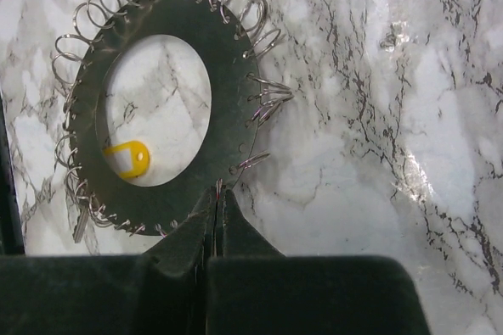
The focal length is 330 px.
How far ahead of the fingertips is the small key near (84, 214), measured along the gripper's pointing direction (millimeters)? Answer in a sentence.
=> The small key near (84, 214) lies ahead of the gripper tips, along the gripper axis, by 37mm.
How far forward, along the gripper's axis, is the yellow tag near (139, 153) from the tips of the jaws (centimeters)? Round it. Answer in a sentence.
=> Counting only the direction the gripper points, the yellow tag near (139, 153) is ahead of the jaw tips by 5cm.
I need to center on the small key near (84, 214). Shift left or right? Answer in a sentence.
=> With respect to the fingers, the small key near (84, 214) is located on the left.
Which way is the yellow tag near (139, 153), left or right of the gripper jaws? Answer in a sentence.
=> The yellow tag near (139, 153) lies to the gripper's left.
